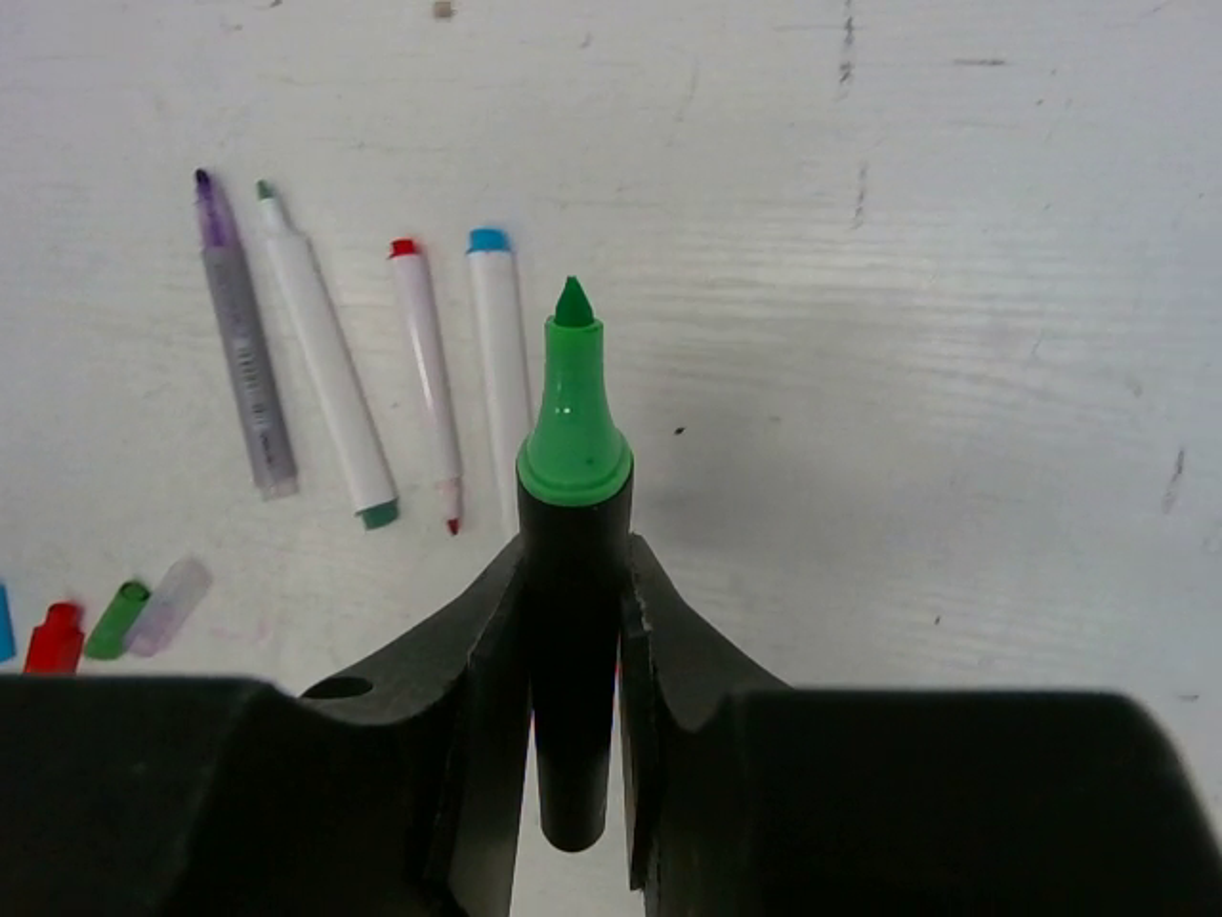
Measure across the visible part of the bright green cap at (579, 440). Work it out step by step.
True size ≈ 2.4 cm
Edge pixels: (566, 505), (603, 327)
Size in pixels = √((603 − 566)² + (505 − 327)²) = 182 px
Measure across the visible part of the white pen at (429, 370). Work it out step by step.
True size ≈ 8.5 cm
Edge pixels: (403, 240), (460, 523)
Size in pixels = √((460 − 403)² + (523 − 240)²) = 289 px
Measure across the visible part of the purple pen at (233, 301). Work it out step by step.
True size ≈ 10.5 cm
Edge pixels: (201, 168), (280, 495)
Size in pixels = √((280 − 201)² + (495 − 168)²) = 336 px
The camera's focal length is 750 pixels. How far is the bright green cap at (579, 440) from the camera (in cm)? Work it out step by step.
Depth = focal length × true size ÷ size in pixels = 750 × 2.4 ÷ 182 = 9.9 cm
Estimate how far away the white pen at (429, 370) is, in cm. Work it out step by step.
Depth = focal length × true size ÷ size in pixels = 750 × 8.5 ÷ 289 = 22.1 cm
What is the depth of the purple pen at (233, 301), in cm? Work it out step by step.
Depth = focal length × true size ÷ size in pixels = 750 × 10.5 ÷ 336 = 23.4 cm
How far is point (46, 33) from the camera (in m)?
0.246
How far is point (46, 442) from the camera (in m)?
0.272
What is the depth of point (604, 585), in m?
0.112
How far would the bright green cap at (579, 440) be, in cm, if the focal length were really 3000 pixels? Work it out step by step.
Depth = focal length × true size ÷ size in pixels = 3000 × 2.4 ÷ 182 = 39.6 cm
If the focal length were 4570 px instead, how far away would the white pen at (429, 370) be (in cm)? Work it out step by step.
Depth = focal length × true size ÷ size in pixels = 4570 × 8.5 ÷ 289 = 134.4 cm
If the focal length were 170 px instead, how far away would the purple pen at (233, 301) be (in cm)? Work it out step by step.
Depth = focal length × true size ÷ size in pixels = 170 × 10.5 ÷ 336 = 5.3 cm
